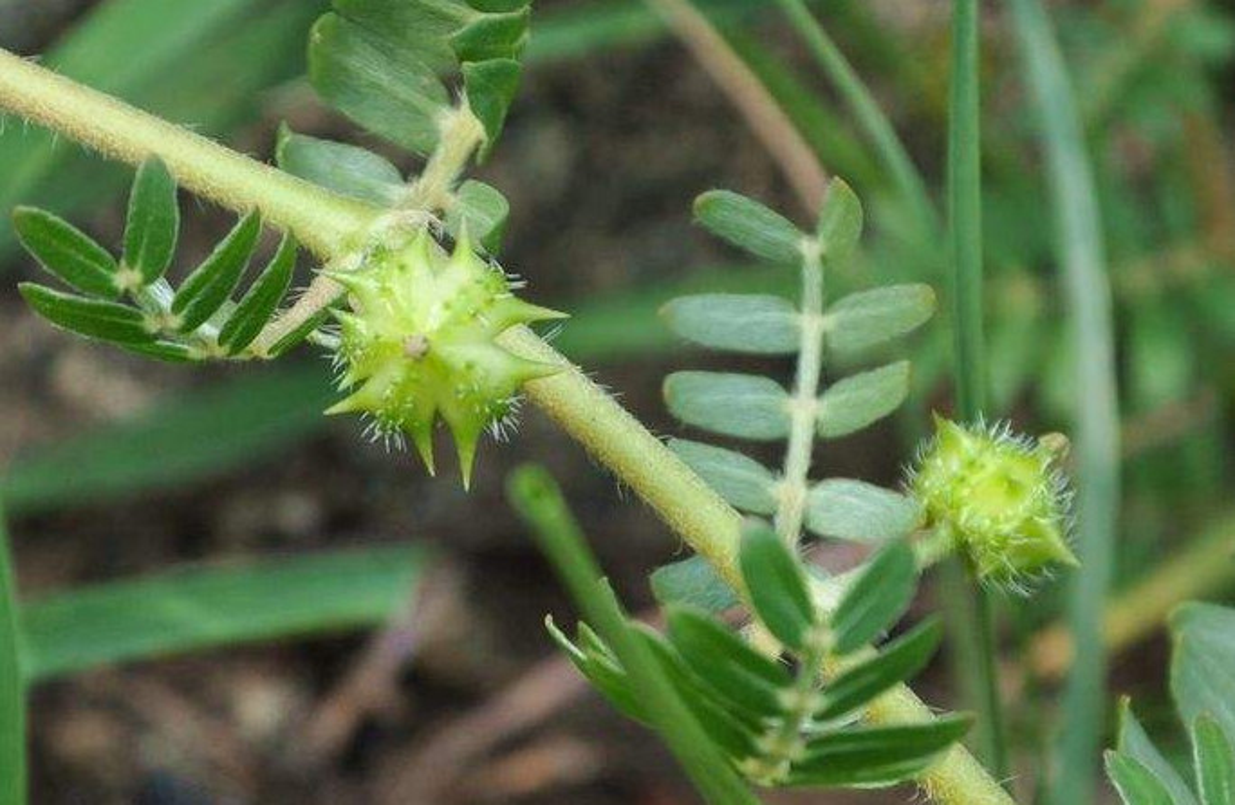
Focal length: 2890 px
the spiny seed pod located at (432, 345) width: 0.012m
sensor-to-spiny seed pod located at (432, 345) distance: 0.142m
